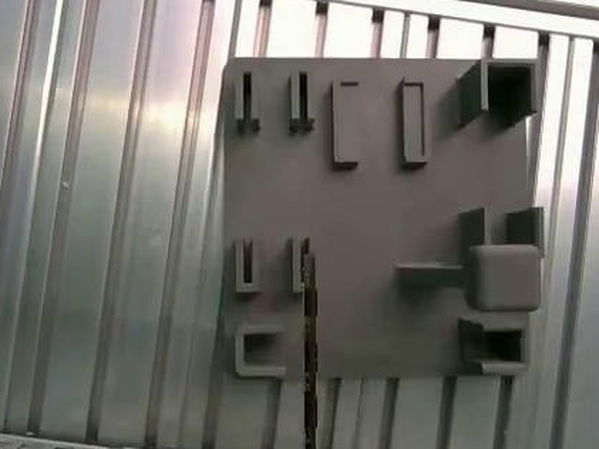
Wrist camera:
The grey fixture tray has a width of 20.0 cm.
Looking through the camera, the grey fixture tray is about 38.0 cm away.
